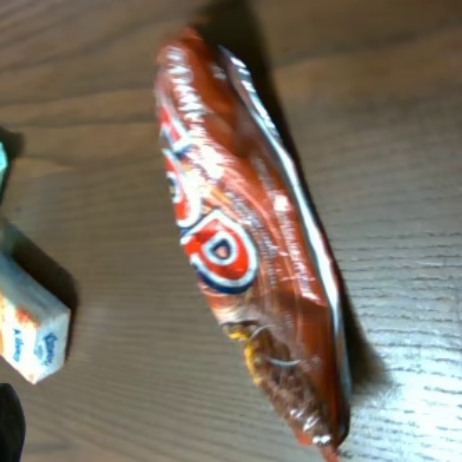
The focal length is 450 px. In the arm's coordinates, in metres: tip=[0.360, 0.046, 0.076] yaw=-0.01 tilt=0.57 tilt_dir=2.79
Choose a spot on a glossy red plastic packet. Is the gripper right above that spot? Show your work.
Glossy red plastic packet: pixel (252, 237)
Going straight down, the gripper lands at: (358, 292)
Gap right in the picture ≈ -0.035 m
Gap up in the picture ≈ 0.020 m
Picture right, in the arm's axes = (cos(yaw), sin(yaw)) = (cos(-0.01), sin(-0.01)) = (1.000, -0.010)
Picture up, in the arm's axes = (-sin(yaw), cos(yaw)) = (0.010, 1.000)
Move = gap right × picture right + gap up × picture up = -0.035 × (1.000, -0.010) + 0.020 × (0.010, 1.000) = (-0.035, 0.020) m
New position = tip + move = (0.360, 0.046) + (-0.035, 0.020) = (0.325, 0.066) m
Length of the move = √((-0.035)² + 0.020²) = 0.040 m
Lined up (within 0.02 m)? 0.040 ≥ 0.02, so no
